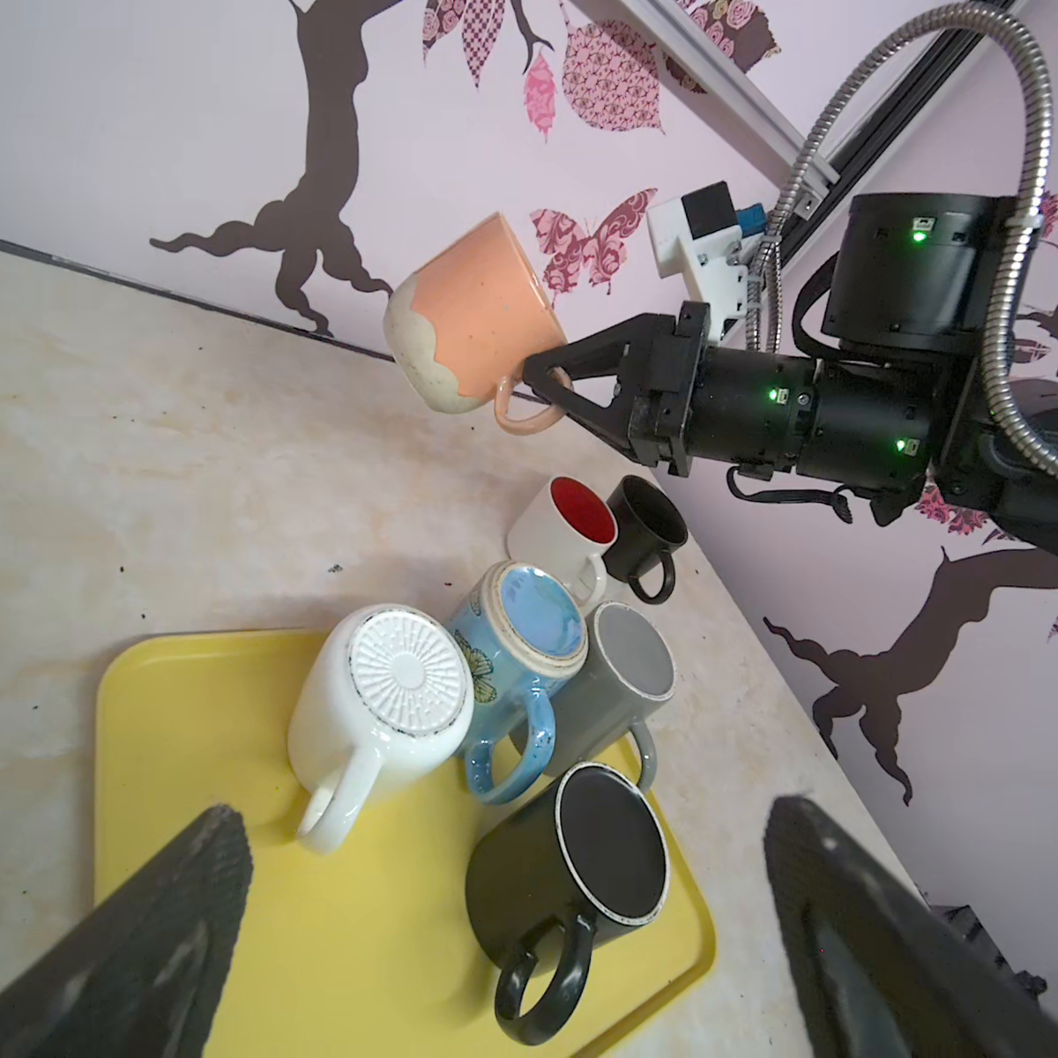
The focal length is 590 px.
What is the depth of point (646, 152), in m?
0.723
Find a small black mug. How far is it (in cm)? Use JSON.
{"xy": [568, 868], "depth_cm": 30.2}
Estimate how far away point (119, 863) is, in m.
0.281
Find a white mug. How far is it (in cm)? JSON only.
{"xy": [380, 721], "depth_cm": 30.4}
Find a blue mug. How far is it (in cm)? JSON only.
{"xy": [515, 626], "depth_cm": 36.3}
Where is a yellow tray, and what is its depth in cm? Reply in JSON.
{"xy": [362, 972], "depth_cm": 30.7}
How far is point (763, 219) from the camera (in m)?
0.328
